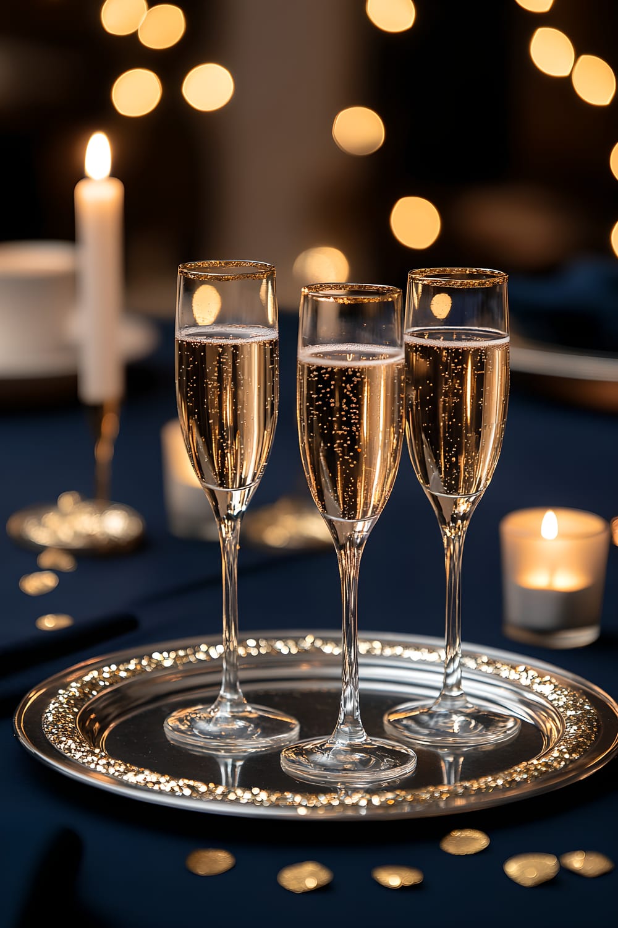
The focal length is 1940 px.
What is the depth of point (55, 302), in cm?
139.0
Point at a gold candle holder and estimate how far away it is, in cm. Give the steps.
Pixel: (84, 513)
Edge pixels: (60, 549), (118, 402)
Span in pixels = √((118 − 60)² + (549 − 402)²) = 158 px
Real span ≈ 9.4 cm
Depth = focal length × real span / span in pixels = 1940 × 9.4 / 158 = 115.4 cm
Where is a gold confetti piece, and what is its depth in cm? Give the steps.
Pixel: (304, 876)
Edge pixels: (277, 880), (332, 873)
Span in pixels = √((332 − 277)² + (880 − 873)²) = 55 px
Real span ≈ 2.2 cm
Depth = focal length × real span / span in pixels = 1940 × 2.2 / 55 = 77.6 cm
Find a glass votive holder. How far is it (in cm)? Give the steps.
Pixel: (553, 576)
Edge pixels: (551, 647), (555, 510)
Span in pixels = √((555 − 551)² + (647 − 510)²) = 137 px
Real span ≈ 7.1 cm
Depth = focal length × real span / span in pixels = 1940 × 7.1 / 137 = 100.5 cm
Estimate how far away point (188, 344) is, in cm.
87.4
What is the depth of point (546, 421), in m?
1.354
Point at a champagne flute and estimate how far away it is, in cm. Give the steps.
Pixel: (351, 487)
Edge pixels: (347, 283), (347, 784)
Span in pixels = 784 − 283 = 501 px
Real span ≈ 21.8 cm
Depth = focal length × real span / span in pixels = 1940 × 21.8 / 501 = 84.4 cm
